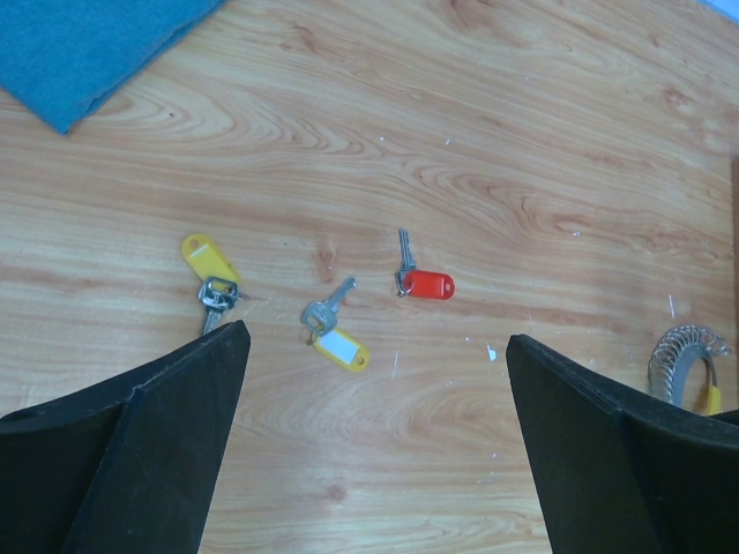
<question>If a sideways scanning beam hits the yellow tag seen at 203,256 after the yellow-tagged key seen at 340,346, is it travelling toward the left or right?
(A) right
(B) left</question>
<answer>B</answer>
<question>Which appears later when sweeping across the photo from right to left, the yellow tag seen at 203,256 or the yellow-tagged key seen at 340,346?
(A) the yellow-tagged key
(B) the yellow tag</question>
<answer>B</answer>
